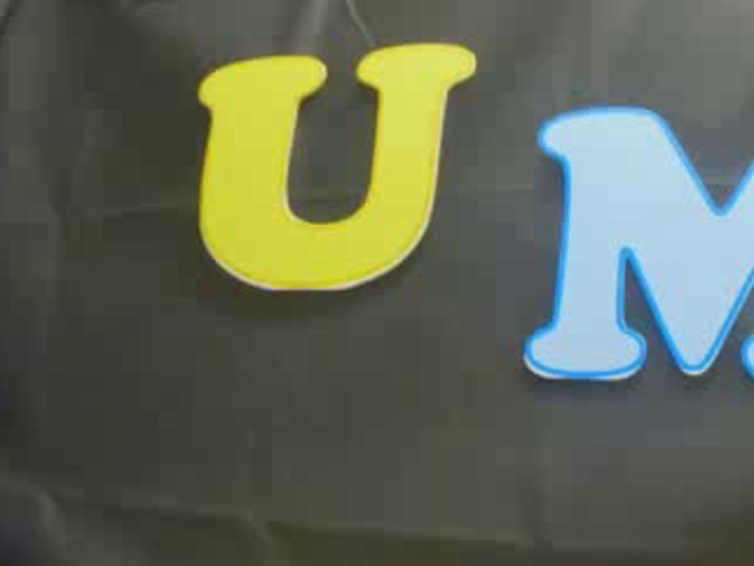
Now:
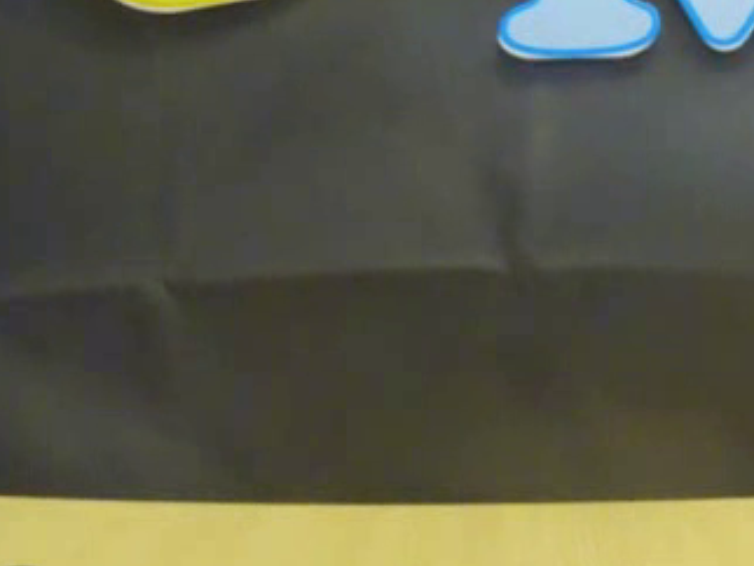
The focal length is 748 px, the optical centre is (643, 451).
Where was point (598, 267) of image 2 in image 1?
[597, 541]
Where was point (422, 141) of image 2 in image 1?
[469, 439]
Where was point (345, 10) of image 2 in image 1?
[405, 301]
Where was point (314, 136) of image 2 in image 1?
[388, 426]
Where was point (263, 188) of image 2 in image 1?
[348, 461]
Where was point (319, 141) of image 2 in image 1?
[391, 430]
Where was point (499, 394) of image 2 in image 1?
out of view
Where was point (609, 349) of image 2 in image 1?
out of view
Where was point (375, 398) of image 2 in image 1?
out of view
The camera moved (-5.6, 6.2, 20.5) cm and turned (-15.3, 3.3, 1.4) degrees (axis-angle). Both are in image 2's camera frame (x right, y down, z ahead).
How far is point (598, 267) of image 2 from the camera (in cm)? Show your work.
Same point in image 1: (597, 541)
Lens distortion: too large to triangulate
Depth: about 55.3 cm
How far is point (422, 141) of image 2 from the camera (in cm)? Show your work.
Same point in image 1: (469, 439)
Lens distortion: too large to triangulate
Depth: about 50.8 cm
